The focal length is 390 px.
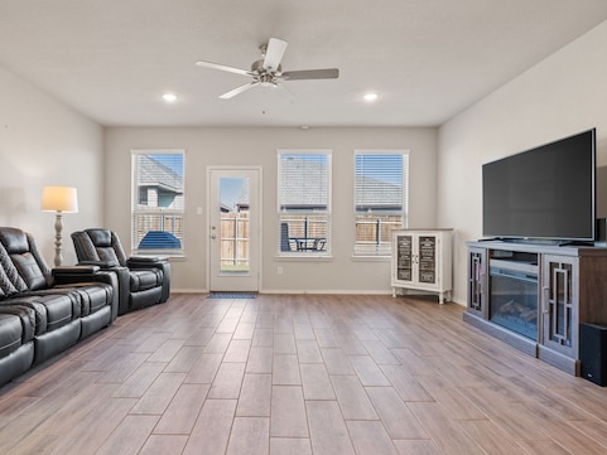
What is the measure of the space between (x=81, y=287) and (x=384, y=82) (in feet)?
12.6

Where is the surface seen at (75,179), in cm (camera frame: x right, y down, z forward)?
(-325, -68, 523)

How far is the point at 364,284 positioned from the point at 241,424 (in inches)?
180

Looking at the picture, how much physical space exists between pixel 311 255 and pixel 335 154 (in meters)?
1.69

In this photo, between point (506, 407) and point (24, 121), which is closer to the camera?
point (506, 407)

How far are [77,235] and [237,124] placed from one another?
9.41 feet

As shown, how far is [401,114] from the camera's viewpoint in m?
5.70

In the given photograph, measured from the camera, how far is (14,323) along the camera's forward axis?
2.34 meters

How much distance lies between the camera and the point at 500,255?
13.6 feet

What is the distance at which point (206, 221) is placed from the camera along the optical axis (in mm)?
6223

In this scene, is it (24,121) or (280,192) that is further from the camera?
(280,192)

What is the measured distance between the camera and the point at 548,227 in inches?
137

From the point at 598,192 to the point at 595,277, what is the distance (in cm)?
84

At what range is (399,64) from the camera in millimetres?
3974

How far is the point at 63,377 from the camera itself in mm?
2548

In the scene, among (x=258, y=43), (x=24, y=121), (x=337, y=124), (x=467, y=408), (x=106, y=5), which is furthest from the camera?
(x=337, y=124)

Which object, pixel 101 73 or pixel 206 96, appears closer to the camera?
pixel 101 73

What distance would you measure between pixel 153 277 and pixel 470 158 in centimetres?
452

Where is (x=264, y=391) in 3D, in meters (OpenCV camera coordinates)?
(-0.25, 1.04, 2.43)

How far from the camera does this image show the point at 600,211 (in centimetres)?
335

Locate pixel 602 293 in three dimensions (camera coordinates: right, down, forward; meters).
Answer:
(2.12, 0.47, 2.95)

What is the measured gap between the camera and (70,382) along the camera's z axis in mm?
2465

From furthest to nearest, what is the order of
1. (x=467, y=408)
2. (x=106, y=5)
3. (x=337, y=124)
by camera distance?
(x=337, y=124), (x=106, y=5), (x=467, y=408)
